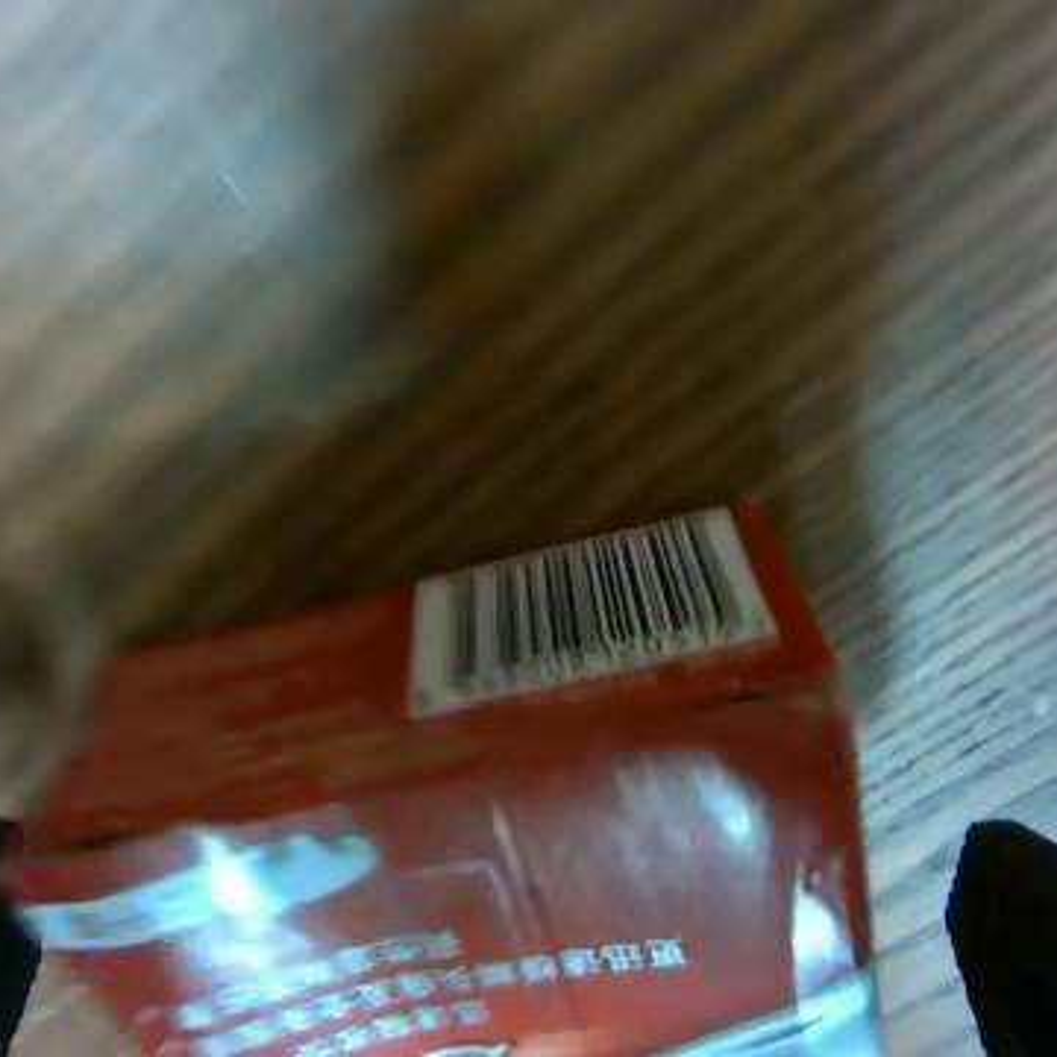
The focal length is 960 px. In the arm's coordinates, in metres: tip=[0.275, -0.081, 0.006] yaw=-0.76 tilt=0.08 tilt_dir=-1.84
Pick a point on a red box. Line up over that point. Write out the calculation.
Red box: pixel (444, 820)
Where the gripper would land: (482, 874)
Error right in the picture ≈ -0.002 m
Error up in the picture ≈ 0.018 m
Picture right, in the arm's axes = (cos(yaw), sin(yaw)) = (cos(-0.76), sin(-0.76)) = (0.725, -0.689)
Picture up, in the arm's axes = (-sin(yaw), cos(yaw)) = (0.689, 0.725)
Move = error right × picture right + error up × picture up = -0.002 × (0.725, -0.689) + 0.018 × (0.689, 0.725) = (0.011, 0.014) m
Target = tip + move = (0.275, -0.081) + (0.011, 0.014) = (0.286, -0.067) m
Length of the move = √(0.011² + 0.014²) = 0.018 m
Lined up before moving (within 0.02 m)? 0.018 < 0.02, so yes
